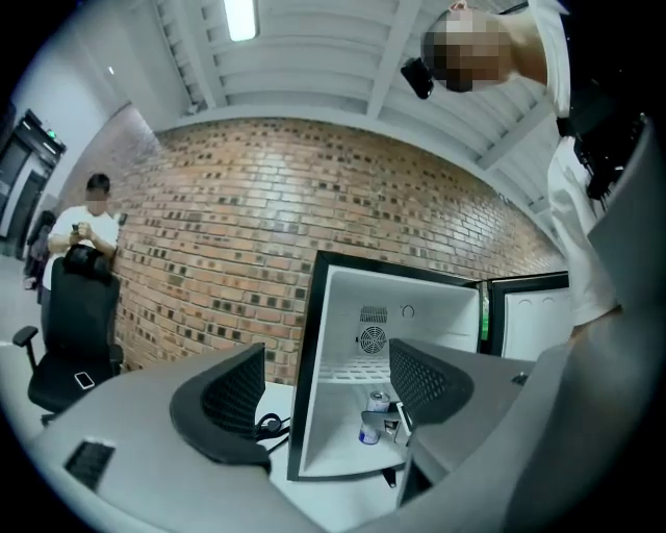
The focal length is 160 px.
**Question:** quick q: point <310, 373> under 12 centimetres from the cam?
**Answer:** No.

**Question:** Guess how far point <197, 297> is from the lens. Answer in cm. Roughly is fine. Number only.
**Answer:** 64

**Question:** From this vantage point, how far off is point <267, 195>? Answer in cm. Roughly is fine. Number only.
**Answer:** 81

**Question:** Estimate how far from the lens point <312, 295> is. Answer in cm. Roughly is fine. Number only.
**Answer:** 24

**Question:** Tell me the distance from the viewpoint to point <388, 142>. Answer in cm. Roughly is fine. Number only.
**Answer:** 108

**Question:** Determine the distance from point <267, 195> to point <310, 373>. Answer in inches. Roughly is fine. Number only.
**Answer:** 34

